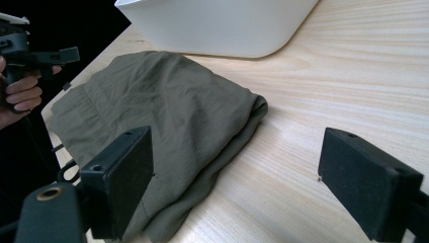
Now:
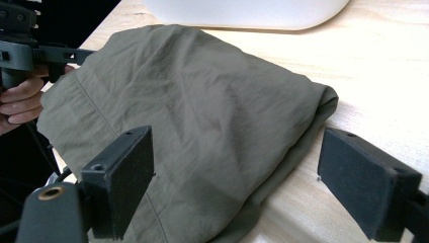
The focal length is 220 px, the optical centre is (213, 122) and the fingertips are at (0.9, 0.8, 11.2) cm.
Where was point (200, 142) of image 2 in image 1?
[173, 136]
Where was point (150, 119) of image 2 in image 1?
[138, 121]
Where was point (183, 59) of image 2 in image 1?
[167, 77]
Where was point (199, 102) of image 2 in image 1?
[174, 107]
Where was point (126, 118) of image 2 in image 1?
[121, 120]
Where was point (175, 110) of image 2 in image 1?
[159, 115]
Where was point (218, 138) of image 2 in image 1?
[183, 130]
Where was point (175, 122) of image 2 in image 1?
[158, 123]
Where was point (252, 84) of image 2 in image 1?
[211, 94]
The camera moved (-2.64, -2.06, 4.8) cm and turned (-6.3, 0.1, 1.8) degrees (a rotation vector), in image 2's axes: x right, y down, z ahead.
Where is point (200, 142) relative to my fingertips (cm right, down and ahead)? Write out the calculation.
Same point in image 1: (173, 136)
Lens distortion: small
Corrected for the turn = (173, 136) rotated by (6.3, -0.1, -1.8) degrees = (173, 113)
Shift in y = 113 - 142 = -29 px
Pixels from centre = 113 - 122 = -9 px
Depth = (focal length × move down - pixels from centre × move ahead) / shift = (220 × (-2.06) - (-9) × 4.8) / (-29) = (-453.2 - (-43.2)) / (-29) = -410 / (-29) = 14.1 cm
Right of the camera = (x - centre x) × depth / focal length = (200 - 213) × 14.1 / 220 = -0.8 cm
Down from the camera = (y - centre y) × depth / focal length = (142 - 122) × 14.1 / 220 = 1.3 cm
From the fingertips = (right, down, depth) - fingertips = (-0.8, 1.3, 14.1) - (0.9, 0.8, 11.2) = (-1.7, 0.5, 2.9) cm
Between the fingers? no
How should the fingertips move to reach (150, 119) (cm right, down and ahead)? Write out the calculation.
Same point in image 1: (138, 121)
Lens distortion: small
Corrected for the turn = (138, 121) rotated by (6.3, -0.1, -1.8) degrees = (137, 99)
Shift in y = 99 - 119 = -20 px
Pixels from centre = 99 - 122 = -23 px
Depth = (focal length × move down - pixels from centre × move ahead) / shift = (220 × (-2.06) - (-23) × 4.8) / (-20) = (-453.2 - (-110.4)) / (-20) = -342.8 / (-20) = 17.1 cm
Right of the camera = (x - centre x) × depth / focal length = (150 - 213) × 17.1 / 220 = -4.9 cm
Down from the camera = (y - centre y) × depth / focal length = (119 - 122) × 17.1 / 220 = -0.2 cm
From the fingertips = (right, down, depth) - fingertips = (-4.9, -0.2, 17.1) - (0.9, 0.8, 11.2) = (-5.8, -1.0, 5.9) cm
Between the fingers? no
